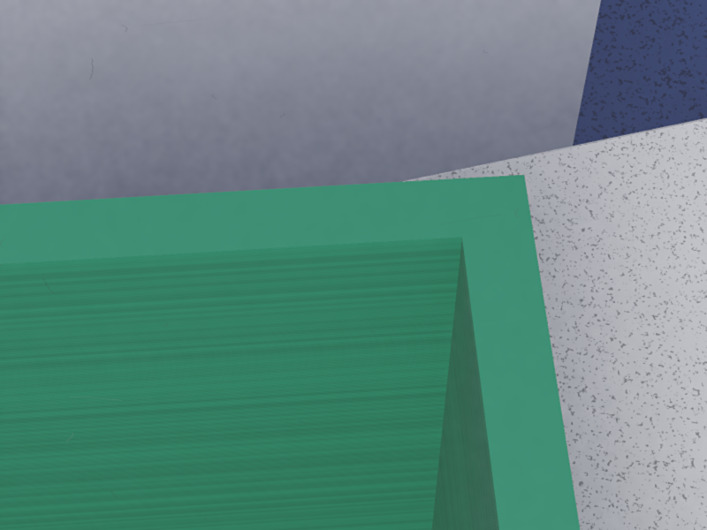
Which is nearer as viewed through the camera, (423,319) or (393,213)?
(393,213)

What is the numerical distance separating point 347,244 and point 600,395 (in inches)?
7.69

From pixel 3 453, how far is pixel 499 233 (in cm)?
13.1

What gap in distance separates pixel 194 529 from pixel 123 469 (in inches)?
1.57

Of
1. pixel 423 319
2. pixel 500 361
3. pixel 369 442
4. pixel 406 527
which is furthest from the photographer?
pixel 406 527

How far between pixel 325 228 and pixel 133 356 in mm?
55

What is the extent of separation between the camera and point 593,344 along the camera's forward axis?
47.3 centimetres

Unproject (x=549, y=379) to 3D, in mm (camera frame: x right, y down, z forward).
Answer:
(34, 20, 273)

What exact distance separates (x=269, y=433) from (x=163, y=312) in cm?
5.8

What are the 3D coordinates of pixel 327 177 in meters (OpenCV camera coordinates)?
(-0.018, -0.059, 1.061)

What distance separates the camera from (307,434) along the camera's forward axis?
353mm

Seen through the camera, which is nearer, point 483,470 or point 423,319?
point 483,470

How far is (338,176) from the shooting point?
3.486 ft

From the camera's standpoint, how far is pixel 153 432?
1.138 feet

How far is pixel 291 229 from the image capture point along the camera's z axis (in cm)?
29.0

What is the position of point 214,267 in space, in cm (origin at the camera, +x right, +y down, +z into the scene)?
(-2.6, 0.0, 29.1)

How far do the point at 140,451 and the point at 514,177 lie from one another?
0.377 feet

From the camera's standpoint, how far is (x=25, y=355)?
314mm

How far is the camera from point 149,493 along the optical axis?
374mm

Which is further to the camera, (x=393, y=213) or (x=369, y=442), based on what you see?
(x=369, y=442)

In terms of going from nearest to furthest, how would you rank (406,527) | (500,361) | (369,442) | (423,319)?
(500,361)
(423,319)
(369,442)
(406,527)

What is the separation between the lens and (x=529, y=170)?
0.508 m

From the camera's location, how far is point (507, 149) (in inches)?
42.78
